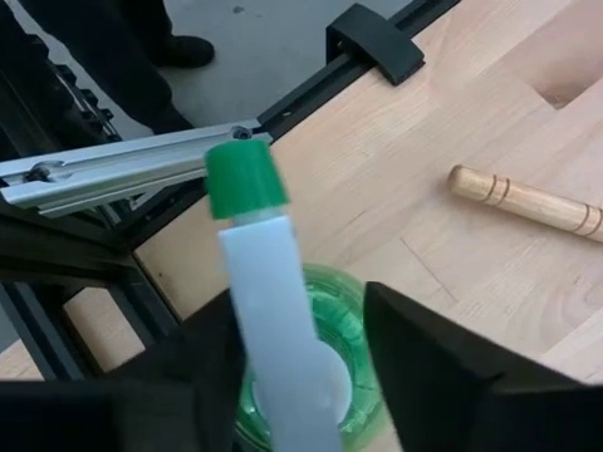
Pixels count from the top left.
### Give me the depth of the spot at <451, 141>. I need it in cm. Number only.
25.2

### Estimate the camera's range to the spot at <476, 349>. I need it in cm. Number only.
7.0

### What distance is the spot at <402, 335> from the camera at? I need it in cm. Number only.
8.3

